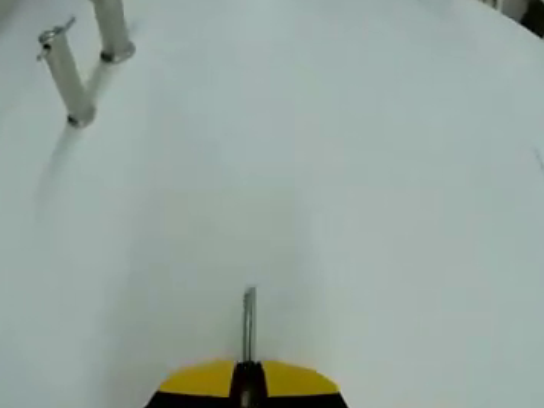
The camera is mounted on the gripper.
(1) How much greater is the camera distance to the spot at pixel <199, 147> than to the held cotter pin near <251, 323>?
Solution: Around 4.0 cm deeper.
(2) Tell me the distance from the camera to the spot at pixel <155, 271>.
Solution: Close to 13.1 cm.
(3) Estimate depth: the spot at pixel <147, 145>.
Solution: I'd say 16.3 cm.
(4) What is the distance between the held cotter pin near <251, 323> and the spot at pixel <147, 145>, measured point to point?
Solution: They're about 10.6 cm apart.
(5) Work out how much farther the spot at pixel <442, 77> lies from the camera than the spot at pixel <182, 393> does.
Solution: By about 17.7 cm.
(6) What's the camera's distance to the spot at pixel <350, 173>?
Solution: About 17.5 cm.
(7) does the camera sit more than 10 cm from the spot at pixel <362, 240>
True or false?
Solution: True.
